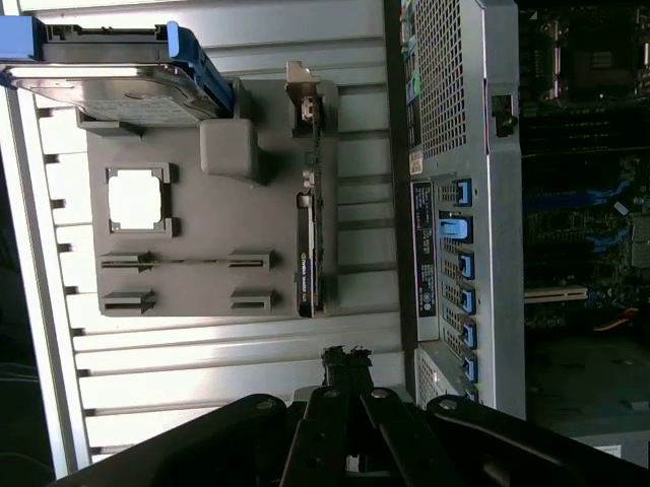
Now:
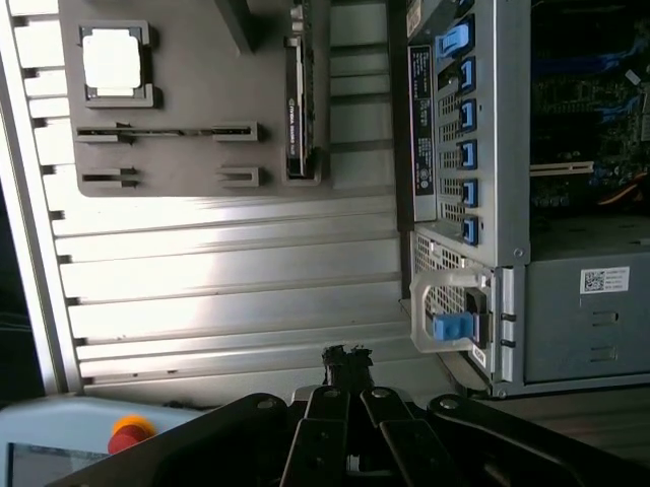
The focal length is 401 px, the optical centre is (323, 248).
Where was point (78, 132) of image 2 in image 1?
[102, 262]
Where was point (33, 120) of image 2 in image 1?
[58, 245]
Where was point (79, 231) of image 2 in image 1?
[98, 347]
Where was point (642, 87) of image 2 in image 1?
[630, 217]
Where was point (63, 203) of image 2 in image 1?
[84, 321]
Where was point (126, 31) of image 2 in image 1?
[148, 172]
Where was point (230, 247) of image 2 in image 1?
[242, 361]
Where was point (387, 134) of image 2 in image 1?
[391, 256]
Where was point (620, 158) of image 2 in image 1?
[612, 281]
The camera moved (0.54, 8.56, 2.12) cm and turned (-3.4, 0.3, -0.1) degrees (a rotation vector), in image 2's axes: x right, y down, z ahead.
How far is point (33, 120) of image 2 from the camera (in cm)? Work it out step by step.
Match in image 1: (58, 245)
Lens distortion: small
With the camera's turn undone = (58, 245) rotated by (3.4, -0.3, 0.1) degrees = (54, 221)
Disparity in y = 221 - 120 = 101 px
Pixels from centre = 221 - 248 = -27 px
Depth = (focal length * move down - pixels from centre * move ahead) / disparity = (401 * 8.56 - (-27) * 2.12) / 101 = (3432.56 - (-57.24)) / 101 = 3489.8 / 101 = 34.6 cm
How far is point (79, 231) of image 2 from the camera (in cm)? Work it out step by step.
Match in image 1: (98, 347)
Lens distortion: small
With the camera's turn undone = (98, 347) rotated by (3.4, -0.3, 0.1) degrees = (98, 322)
Disparity in y = 322 - 231 = 91 px
Pixels from centre = 322 - 248 = 74 px
Depth = (focal length * move down - pixels from centre * move ahead) / disparity = (401 * 8.56 - 74 * 2.12) / 91 = (3432.56 - 156.88) / 91 = 3275.68 / 91 = 36.0 cm
